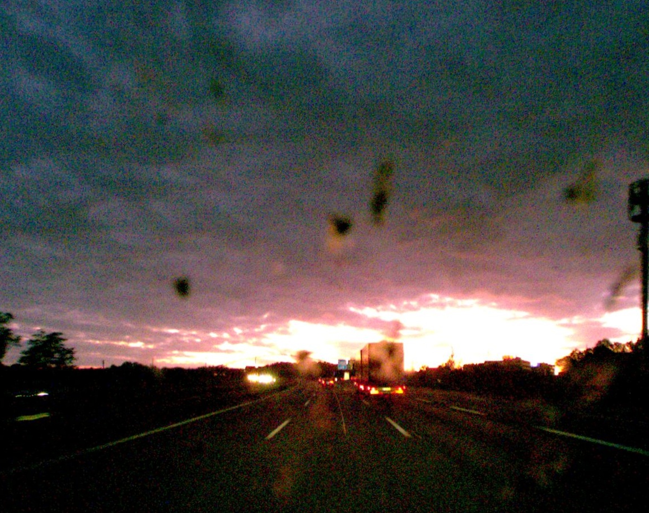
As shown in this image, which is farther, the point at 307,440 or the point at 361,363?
the point at 361,363

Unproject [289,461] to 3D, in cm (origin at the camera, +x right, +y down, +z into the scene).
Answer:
(-64, 373, 967)

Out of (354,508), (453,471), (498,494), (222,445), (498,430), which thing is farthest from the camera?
(498,430)

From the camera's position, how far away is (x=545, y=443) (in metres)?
11.1

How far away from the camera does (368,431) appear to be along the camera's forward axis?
14810 mm

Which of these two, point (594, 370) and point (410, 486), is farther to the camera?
point (594, 370)

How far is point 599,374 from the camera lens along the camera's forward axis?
131 ft

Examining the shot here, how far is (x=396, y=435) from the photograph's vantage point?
13.5 m

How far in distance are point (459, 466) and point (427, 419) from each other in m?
9.94

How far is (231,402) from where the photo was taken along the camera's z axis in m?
33.5

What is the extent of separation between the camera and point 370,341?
3683 centimetres

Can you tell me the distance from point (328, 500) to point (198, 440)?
8.07m

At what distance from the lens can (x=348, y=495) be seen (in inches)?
255

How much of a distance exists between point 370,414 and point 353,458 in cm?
1210

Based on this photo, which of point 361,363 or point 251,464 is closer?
point 251,464

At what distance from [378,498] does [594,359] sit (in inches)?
1606

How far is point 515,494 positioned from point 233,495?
11.9 ft

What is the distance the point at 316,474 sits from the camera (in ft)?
26.7

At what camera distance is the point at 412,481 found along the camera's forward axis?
24.4ft

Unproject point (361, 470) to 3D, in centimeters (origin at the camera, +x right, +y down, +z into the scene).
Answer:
(61, 340, 840)

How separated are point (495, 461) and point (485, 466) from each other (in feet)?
1.82

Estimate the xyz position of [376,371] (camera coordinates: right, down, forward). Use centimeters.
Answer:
(356, 768, 3642)

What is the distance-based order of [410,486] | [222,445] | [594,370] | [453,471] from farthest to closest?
1. [594,370]
2. [222,445]
3. [453,471]
4. [410,486]
